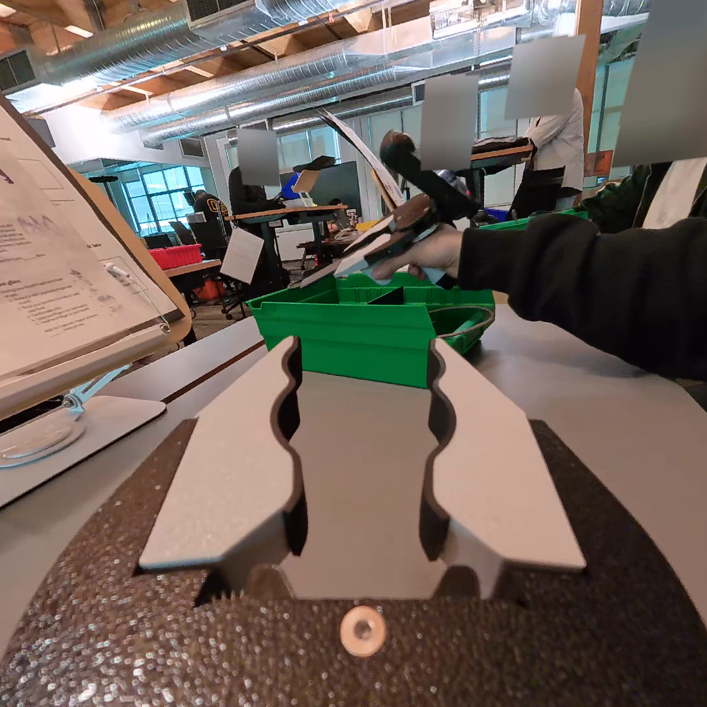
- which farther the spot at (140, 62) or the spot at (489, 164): The spot at (140, 62).
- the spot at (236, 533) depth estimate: 6.5 cm.
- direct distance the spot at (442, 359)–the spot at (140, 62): 538.7 cm.
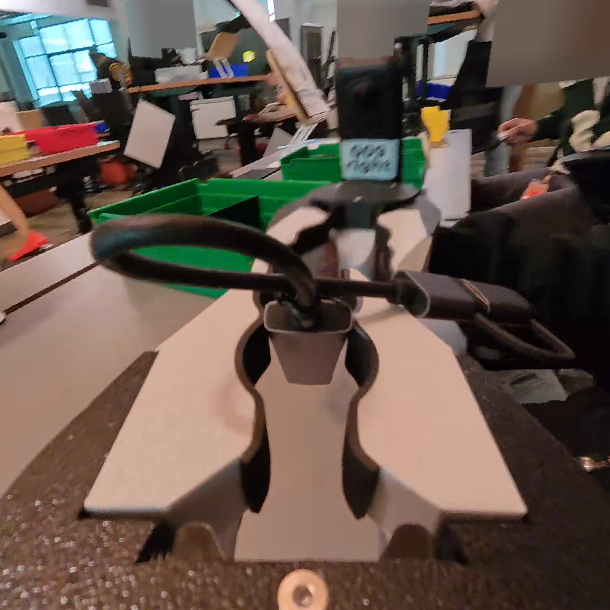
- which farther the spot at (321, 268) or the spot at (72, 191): The spot at (72, 191).
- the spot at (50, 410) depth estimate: 36.4 cm.
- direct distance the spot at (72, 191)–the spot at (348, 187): 259.9 cm.
